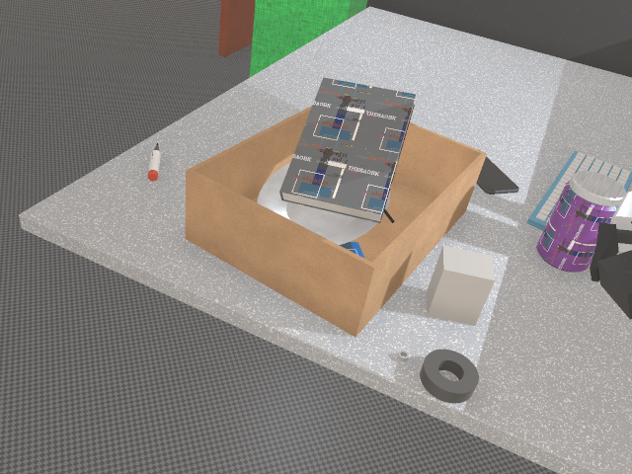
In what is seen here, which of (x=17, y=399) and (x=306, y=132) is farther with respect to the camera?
(x=17, y=399)

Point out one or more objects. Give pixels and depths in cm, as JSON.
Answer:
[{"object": "jar", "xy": [579, 220], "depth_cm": 88.0}, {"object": "marker", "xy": [154, 164], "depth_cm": 98.3}]

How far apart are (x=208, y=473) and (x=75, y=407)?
13.75 inches

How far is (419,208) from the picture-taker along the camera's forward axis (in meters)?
1.019

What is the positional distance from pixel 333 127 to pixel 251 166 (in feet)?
0.480

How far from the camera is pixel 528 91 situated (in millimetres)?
1579

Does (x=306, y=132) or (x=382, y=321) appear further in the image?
(x=306, y=132)

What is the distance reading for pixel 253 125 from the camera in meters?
1.184

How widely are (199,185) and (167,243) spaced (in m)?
0.117

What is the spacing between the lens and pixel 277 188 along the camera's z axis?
36.01 inches

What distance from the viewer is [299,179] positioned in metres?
0.839

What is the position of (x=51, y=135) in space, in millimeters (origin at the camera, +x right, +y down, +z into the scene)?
(-1025, -393, 2226)

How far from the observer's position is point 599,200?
2.806 feet

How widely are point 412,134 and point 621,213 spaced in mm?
509

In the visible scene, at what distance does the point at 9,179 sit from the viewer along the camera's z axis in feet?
6.440

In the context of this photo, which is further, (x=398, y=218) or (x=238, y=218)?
(x=398, y=218)

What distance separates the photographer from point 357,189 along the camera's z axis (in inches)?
32.44

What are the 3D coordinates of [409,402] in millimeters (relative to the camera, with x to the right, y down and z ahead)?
(115, 204, 712)
